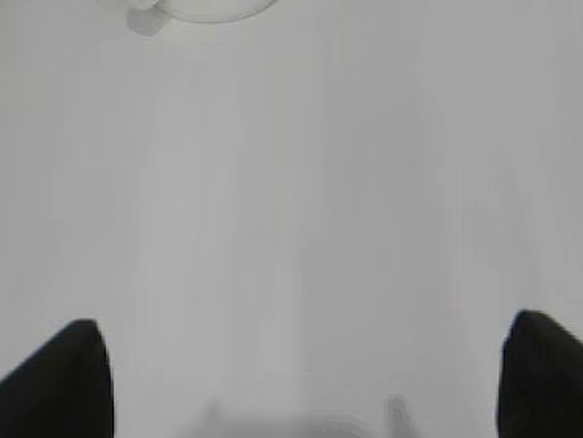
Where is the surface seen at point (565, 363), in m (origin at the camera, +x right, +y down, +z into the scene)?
(0.036, 0.019, 0.100)

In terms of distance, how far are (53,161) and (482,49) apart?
221mm

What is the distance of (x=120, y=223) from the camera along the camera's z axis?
1.136ft

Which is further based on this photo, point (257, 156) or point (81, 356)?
point (257, 156)

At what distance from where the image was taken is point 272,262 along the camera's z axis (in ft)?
1.081

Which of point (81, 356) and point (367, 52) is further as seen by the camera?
point (367, 52)

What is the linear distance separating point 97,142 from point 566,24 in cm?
24.7

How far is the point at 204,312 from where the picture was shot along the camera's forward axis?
1.046 ft

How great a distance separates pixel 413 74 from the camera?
0.385m

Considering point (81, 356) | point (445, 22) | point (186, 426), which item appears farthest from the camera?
point (445, 22)

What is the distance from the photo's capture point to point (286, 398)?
29.6 centimetres

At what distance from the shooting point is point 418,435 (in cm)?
28.4

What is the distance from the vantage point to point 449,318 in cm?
30.9

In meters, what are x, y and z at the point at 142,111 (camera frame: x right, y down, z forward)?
(-0.074, -0.054, 0.384)

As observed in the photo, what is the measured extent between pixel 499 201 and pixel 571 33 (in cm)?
11.5

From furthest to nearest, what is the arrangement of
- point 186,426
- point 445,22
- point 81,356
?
point 445,22 > point 186,426 > point 81,356

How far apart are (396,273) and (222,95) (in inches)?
5.21

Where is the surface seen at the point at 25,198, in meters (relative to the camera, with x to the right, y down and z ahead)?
(-0.122, -0.009, 0.358)

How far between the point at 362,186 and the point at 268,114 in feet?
0.208

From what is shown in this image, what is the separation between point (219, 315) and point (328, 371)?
52 mm

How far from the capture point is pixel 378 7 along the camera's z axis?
413 mm

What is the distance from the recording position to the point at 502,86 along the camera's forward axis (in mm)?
376
